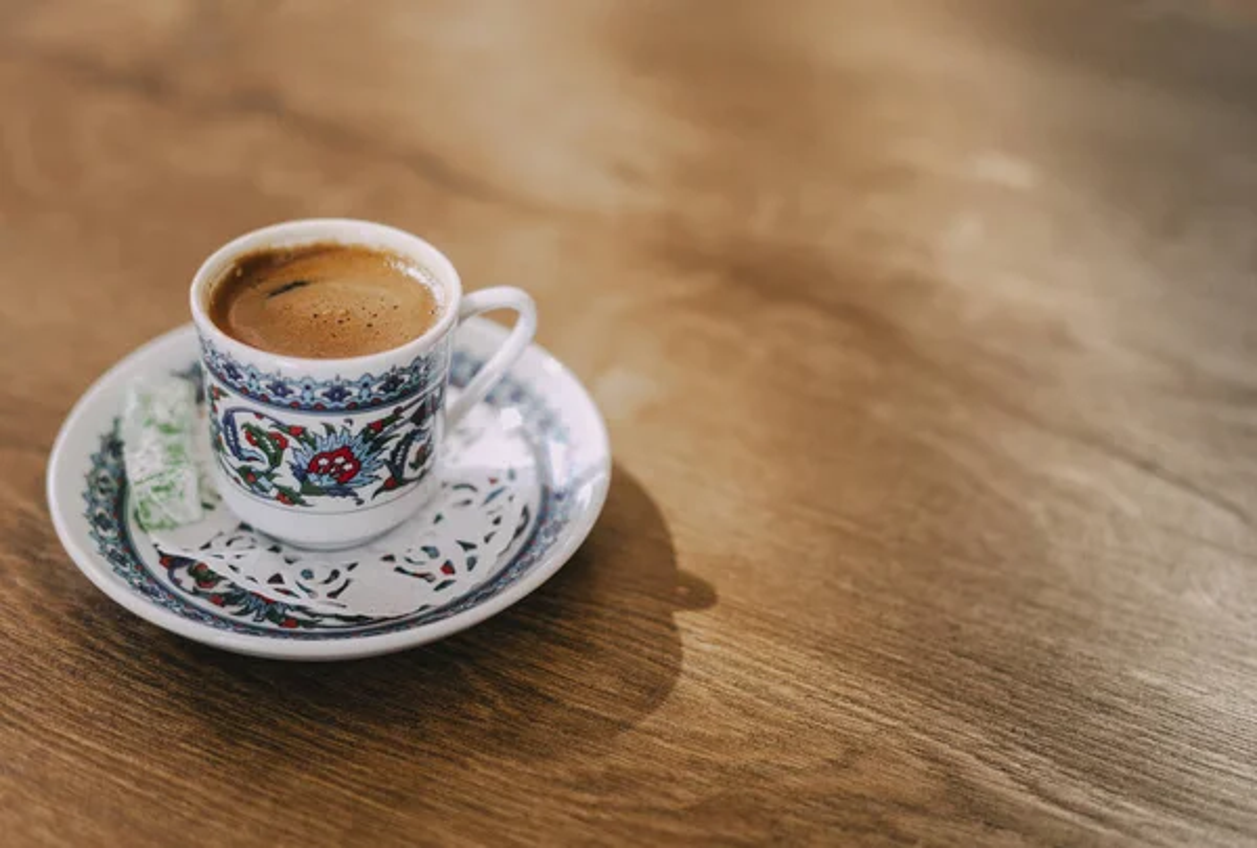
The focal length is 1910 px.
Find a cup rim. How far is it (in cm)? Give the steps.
Position in the image: (344, 237)
Opposite edges: (191, 287), (461, 287)
Apparent size = 461 − 191 = 270 px
Physical size ≈ 6.2 cm
Distance from the camera = focal length × physical size ÷ apparent size = 1910 × 6.2 ÷ 270 = 43.9 cm
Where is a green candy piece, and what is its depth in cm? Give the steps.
Position in the image: (162, 451)
Opposite edges: (156, 377), (166, 528)
Apparent size = √((166 − 156)² + (528 − 377)²) = 151 px
Physical size ≈ 3.4 cm
Distance from the camera = focal length × physical size ÷ apparent size = 1910 × 3.4 ÷ 151 = 43.0 cm
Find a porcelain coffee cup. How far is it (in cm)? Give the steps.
Position in the image: (342, 405)
Opposite edges: (237, 514), (455, 271)
Apparent size = √((455 − 237)² + (514 − 271)²) = 326 px
Physical size ≈ 7.0 cm
Distance from the camera = focal length × physical size ÷ apparent size = 1910 × 7.0 ÷ 326 = 41.0 cm
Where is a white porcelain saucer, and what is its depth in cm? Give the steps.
Position in the image: (367, 587)
Opposite edges: (65, 549), (606, 491)
Apparent size = √((606 − 65)² + (549 − 491)²) = 544 px
Physical size ≈ 11.8 cm
Distance from the camera = focal length × physical size ÷ apparent size = 1910 × 11.8 ÷ 544 = 41.4 cm
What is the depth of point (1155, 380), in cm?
51.2
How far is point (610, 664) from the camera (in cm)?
40.1
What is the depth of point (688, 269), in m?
0.547
